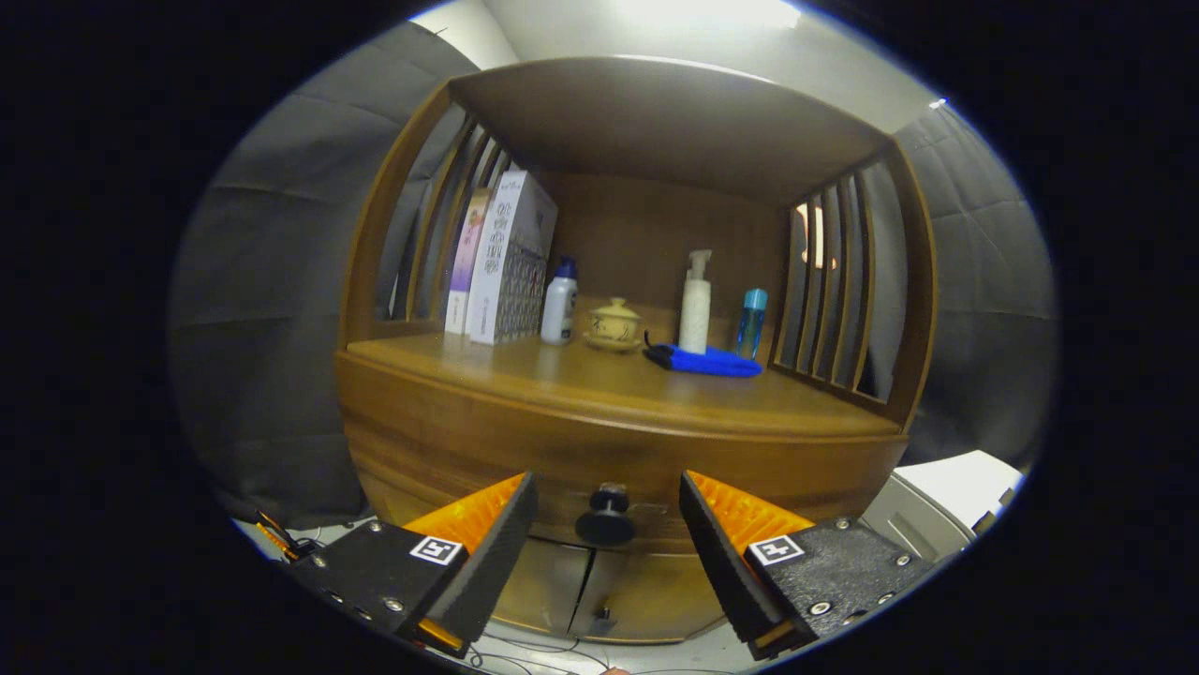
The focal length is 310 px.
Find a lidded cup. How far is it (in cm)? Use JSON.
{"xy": [614, 323], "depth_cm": 41.1}
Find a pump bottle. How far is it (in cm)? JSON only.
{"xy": [694, 305], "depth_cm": 43.8}
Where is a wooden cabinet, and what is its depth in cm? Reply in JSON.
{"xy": [618, 412], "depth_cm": 19.5}
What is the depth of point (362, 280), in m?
0.214
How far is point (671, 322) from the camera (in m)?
0.523
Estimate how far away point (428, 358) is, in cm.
24.2
